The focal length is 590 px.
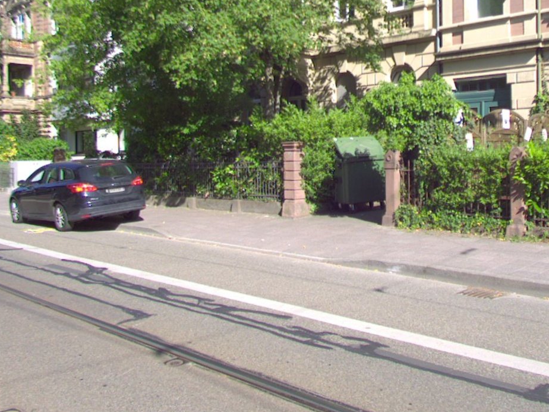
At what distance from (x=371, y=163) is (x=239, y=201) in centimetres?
356

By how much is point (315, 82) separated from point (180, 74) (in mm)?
8480

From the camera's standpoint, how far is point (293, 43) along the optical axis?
1188cm

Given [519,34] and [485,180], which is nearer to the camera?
[485,180]

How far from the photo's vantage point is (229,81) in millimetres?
15277

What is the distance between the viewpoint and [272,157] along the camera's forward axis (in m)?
14.4

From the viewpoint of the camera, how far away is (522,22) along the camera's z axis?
1482cm

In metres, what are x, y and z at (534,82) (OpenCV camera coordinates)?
(6.84, -3.13, 14.70)

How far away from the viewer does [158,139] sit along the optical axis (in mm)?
17885

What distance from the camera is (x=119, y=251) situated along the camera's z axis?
11.1 m

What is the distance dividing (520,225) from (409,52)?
981cm

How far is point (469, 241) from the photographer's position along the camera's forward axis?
970 cm

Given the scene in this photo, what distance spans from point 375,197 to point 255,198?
2.95 m

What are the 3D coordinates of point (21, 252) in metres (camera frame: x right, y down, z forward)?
(-4.37, 0.76, 11.16)

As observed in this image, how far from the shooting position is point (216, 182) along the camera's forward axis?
15670 mm

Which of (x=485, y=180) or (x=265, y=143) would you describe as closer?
(x=485, y=180)

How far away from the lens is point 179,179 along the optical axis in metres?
18.7

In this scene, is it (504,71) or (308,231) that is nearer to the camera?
(308,231)

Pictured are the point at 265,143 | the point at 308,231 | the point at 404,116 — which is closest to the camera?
the point at 404,116

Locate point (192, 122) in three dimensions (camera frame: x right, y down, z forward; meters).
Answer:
(-2.20, -2.25, 16.61)

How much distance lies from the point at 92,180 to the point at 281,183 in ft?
13.2

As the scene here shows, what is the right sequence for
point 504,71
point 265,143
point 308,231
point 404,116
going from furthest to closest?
1. point 504,71
2. point 265,143
3. point 308,231
4. point 404,116

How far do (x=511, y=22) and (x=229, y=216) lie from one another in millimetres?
9024
